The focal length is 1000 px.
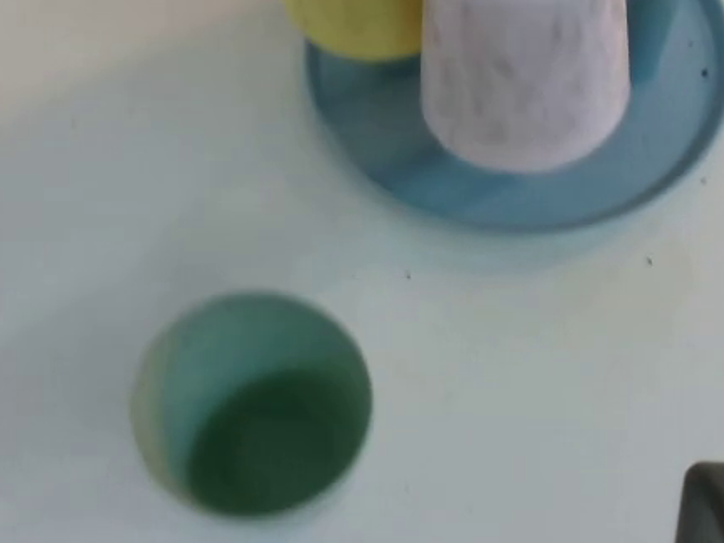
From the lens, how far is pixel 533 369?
1.296 feet

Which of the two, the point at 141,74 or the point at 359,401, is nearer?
the point at 359,401

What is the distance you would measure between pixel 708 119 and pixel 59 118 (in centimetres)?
28.6

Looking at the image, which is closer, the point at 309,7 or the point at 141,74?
the point at 309,7

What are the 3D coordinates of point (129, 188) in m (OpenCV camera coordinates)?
(-0.101, -0.036, 0.437)

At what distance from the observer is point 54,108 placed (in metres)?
0.455

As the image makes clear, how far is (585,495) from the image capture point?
14.74 inches

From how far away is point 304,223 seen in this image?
426 millimetres

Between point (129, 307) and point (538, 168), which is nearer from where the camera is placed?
point (538, 168)

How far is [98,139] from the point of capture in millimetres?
448

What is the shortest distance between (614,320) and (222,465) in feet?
0.539

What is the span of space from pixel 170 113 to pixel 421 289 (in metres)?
0.141

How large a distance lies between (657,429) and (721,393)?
0.029 m

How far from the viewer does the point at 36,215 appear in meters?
0.434

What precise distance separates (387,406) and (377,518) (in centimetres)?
4.3

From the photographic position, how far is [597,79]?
0.338m

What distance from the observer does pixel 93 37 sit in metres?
0.469

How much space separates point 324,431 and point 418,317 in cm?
6.1

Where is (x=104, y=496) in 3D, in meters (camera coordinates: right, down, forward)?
(-0.098, 0.086, 0.384)

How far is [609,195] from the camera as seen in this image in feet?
1.389

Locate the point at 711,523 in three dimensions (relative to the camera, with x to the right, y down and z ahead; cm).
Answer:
(3.3, 2.4, 9.6)
